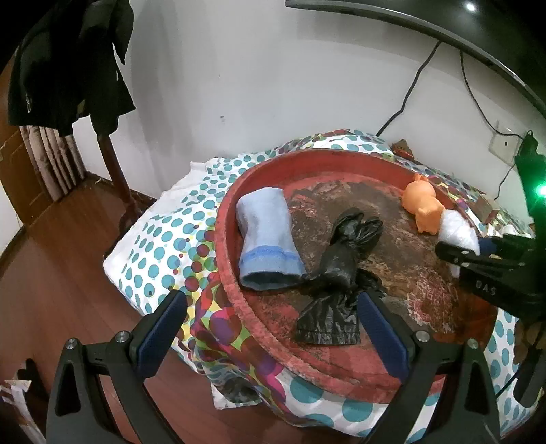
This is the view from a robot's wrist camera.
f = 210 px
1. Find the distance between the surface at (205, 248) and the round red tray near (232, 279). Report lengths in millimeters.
Close to 233 millimeters.
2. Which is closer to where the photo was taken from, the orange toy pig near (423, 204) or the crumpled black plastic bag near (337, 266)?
The crumpled black plastic bag is nearer.
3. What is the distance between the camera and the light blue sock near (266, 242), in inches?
I'd estimate 6.1 inches.
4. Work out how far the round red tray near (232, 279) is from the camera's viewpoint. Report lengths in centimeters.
It's about 13.6 centimeters away.
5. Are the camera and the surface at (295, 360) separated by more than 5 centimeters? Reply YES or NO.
YES
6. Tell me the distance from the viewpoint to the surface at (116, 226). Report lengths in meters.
It's about 1.039 meters away.
